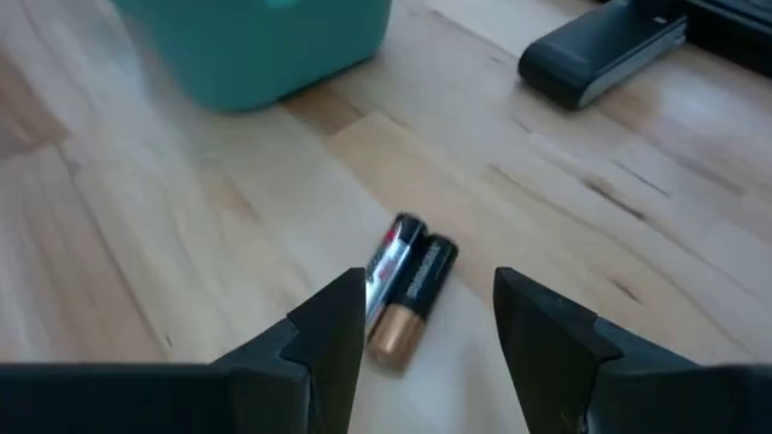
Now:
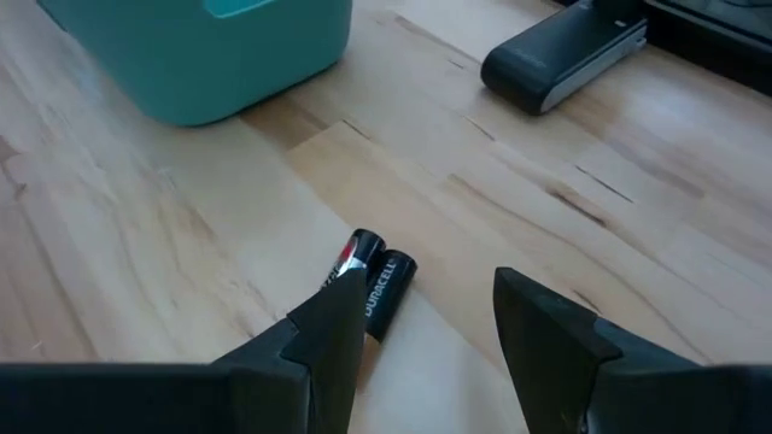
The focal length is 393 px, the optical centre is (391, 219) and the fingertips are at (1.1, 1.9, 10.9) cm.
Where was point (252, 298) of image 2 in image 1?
[296, 277]
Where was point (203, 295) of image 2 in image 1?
[248, 273]
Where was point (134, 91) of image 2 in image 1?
[182, 75]
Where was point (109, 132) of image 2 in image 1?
[155, 115]
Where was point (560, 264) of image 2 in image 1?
[597, 254]
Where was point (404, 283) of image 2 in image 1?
[447, 266]
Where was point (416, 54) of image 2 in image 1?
[452, 48]
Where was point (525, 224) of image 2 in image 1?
[563, 215]
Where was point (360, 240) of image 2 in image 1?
[403, 223]
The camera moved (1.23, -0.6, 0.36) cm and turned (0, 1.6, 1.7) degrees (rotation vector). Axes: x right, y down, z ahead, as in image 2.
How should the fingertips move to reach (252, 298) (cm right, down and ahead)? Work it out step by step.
Same point in image 1: (296, 277)
Lens distortion: small
With the camera's turn undone = (296, 277) rotated by (0, -1.6, -1.7) degrees = (286, 280)
Parallax in x = 286 − 252 = 34 px
Pixels from centre = 286 − 391 = -105 px
Depth = (focal length × move right − pixels from centre × move ahead) / parallax = (393 × 1.23 − (-105) × 0.36) / 34 = (483.39 − (-37.8)) / 34 = 521.19 / 34 = 15.3 cm
Right of the camera = (x − centre x) × depth / focal length = (252 − 391) × 15.3 / 393 = -5.4 cm
Down from the camera = (y − centre y) × depth / focal length = (298 − 219) × 15.3 / 393 = 3.1 cm
Offset = (right, down, depth) − fingertips = (-5.4, 3.1, 15.3) − (1.1, 1.9, 10.9) = (-6.5, 1.2, 4.4) cm
Is that point where the fingertips would close? no
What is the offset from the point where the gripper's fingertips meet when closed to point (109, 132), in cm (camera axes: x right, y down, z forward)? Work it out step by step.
Same point in image 1: (155, 115)
Lens distortion: small
With the camera's turn undone = (155, 115) rotated by (0, -1.6, -1.7) degrees = (137, 121)
Parallax in x = 137 − 109 = 28 px
Pixels from centre = 137 − 391 = -254 px
Depth = (focal length × move right − pixels from centre × move ahead) / parallax = (393 × 1.23 − (-254) × 0.36) / 28 = (483.39 − (-91.44)) / 28 = 574.83 / 28 = 20.5 cm
Right of the camera ≈ -14.9 cm
Down from the camera ≈ -4.6 cm
Offset = (right, down, depth) − fingertips = (-14.9, -4.6, 20.5) − (1.1, 1.9, 10.9) = (-16.0, -6.5, 9.6) cm
Is that point where the fingertips would close? no
